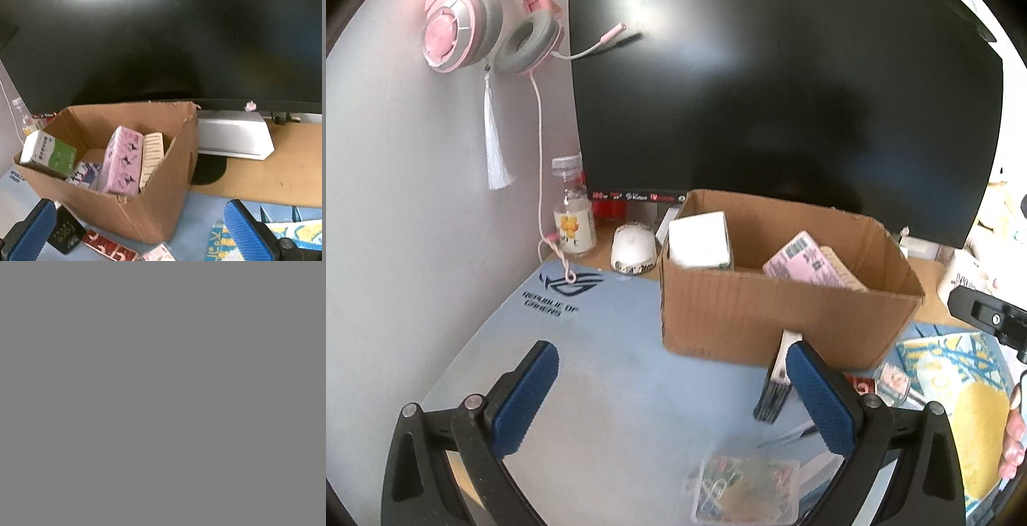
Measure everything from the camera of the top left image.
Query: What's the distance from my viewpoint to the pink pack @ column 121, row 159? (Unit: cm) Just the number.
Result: 23.4
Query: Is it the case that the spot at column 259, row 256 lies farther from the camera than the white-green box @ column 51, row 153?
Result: No.
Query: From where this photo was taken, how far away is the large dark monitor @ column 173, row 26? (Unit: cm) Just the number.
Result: 20.9
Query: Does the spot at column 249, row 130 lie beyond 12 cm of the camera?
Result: Yes.
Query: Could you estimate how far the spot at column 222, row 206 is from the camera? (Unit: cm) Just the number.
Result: 23.7
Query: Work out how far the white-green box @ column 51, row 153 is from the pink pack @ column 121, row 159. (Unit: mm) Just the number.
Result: 108
